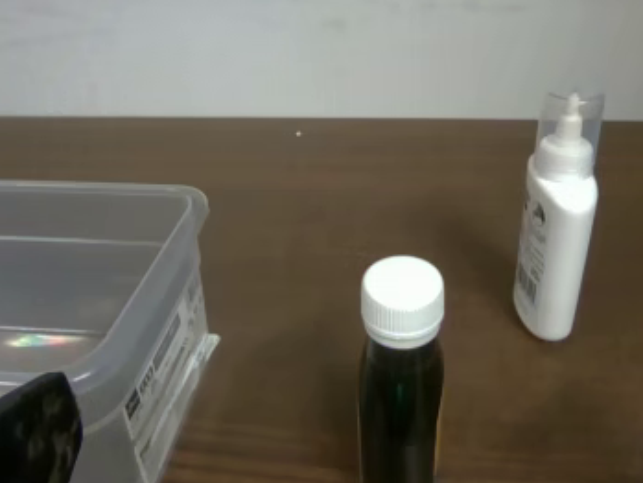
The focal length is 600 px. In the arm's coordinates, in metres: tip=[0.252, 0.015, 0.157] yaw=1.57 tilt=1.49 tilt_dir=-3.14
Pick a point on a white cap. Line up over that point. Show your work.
White cap: at (400, 281)
Going straight down, the gripper lands: below the image
Error right in the image ≈ 0.011 m
Error up in the image ≈ 0.104 m
Image right, in the arm's axes = (cos(yaw), sin(yaw)) = (cos(1.57), sin(1.57)) = (0.001, 1.000)
Image up, in the arm's axes = (-sin(yaw), cos(yaw)) = (-1.000, 0.001)
Move = error right × image right + error up × image up = 0.011 × (0.001, 1.000) + 0.104 × (-1.000, 0.001) = (-0.104, 0.011) m
New position = tip + move = (0.252, 0.015) + (-0.104, 0.011) = (0.148, 0.026) m
Length of the move = √((-0.104)² + 0.011²) = 0.105 m
Lined up before moving (within 0.02 m)? 0.105 ≥ 0.02, so no
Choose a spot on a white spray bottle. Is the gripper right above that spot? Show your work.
White spray bottle: at (561, 179)
Going straight down, the gripper lands: below the image
Error right in the image ≈ 0.095 m
Error up in the image ≈ 0.197 m
Image right, in the arm's axes = (cos(yaw), sin(yaw)) = (cos(1.57), sin(1.57)) = (0.001, 1.000)
Image up, in the arm's axes = (-sin(yaw), cos(yaw)) = (-1.000, 0.001)
Move = error right × image right + error up × image up = 0.095 × (0.001, 1.000) + 0.197 × (-1.000, 0.001) = (-0.197, 0.095) m
New position = tip + move = (0.252, 0.015) + (-0.197, 0.095) = (0.055, 0.110) m
Length of the move = √((-0.197)² + 0.095²) = 0.219 m
Lined up (within 0.02 m)? 0.219 ≥ 0.02, so no
